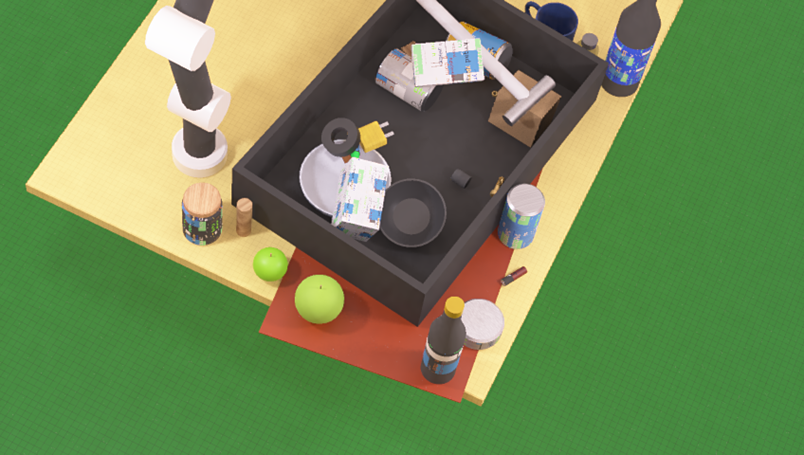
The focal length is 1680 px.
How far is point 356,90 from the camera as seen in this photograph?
3110 millimetres

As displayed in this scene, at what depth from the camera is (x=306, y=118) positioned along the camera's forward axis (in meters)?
3.012

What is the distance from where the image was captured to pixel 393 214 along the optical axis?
2956 mm

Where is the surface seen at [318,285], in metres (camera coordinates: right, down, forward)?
(-0.140, 0.098, 2.812)

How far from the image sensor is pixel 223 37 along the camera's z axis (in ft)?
10.330

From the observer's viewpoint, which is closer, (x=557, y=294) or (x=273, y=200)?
(x=273, y=200)

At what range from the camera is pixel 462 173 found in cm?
301.1

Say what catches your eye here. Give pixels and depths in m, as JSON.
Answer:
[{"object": "can", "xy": [482, 323], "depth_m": 2.852}, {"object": "bottle", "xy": [445, 343], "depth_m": 2.701}]

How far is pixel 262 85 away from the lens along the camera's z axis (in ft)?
10.176

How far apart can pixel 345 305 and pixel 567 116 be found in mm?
524

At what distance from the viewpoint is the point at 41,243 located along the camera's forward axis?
3.662m

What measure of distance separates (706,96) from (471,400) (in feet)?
4.849

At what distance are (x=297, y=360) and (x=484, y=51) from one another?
90.2cm

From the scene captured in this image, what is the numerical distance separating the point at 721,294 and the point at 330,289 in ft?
4.156

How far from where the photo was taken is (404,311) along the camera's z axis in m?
2.863

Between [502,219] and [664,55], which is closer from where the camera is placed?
[502,219]

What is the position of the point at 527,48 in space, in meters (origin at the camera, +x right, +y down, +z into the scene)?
(0.235, -0.334, 3.142)

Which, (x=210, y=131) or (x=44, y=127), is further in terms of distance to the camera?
(x=44, y=127)
